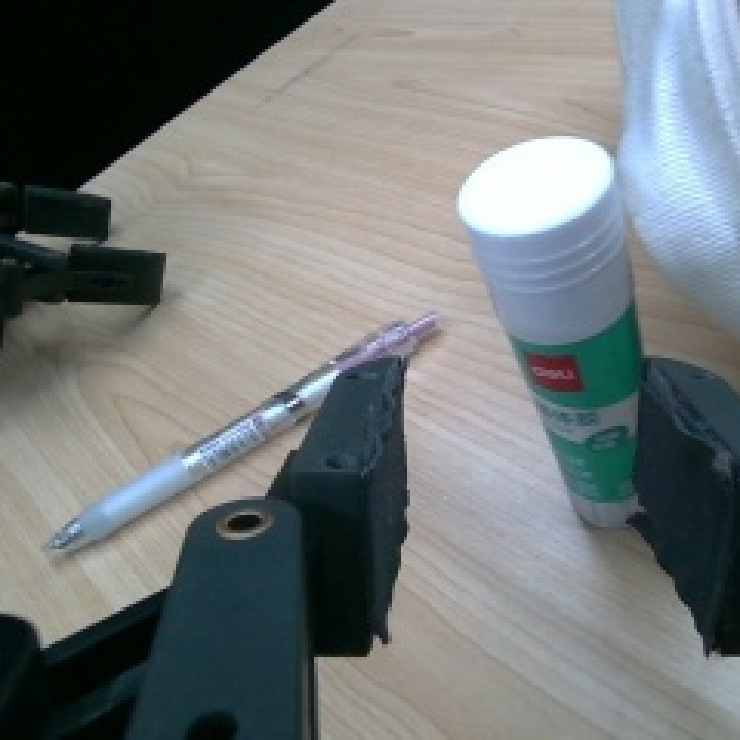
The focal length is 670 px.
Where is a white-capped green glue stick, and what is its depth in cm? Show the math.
Position in the image: (562, 325)
Edges: (514, 355), (636, 310)
Span in pixels = √((636 − 514)² + (355 − 310)²) = 130 px
Actual span ≈ 2.3 cm
Depth = focal length × actual span ÷ span in pixels = 670 × 2.3 ÷ 130 = 11.9 cm
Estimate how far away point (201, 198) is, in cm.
36.0
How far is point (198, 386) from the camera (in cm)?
25.7
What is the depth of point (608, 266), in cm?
11.0
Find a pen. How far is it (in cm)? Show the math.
Position in the image: (245, 430)
Edges: (51, 550), (436, 317)
Span in pixels = √((436 − 51)² + (550 − 317)²) = 450 px
Actual span ≈ 14.8 cm
Depth = focal length × actual span ÷ span in pixels = 670 × 14.8 ÷ 450 = 22.0 cm
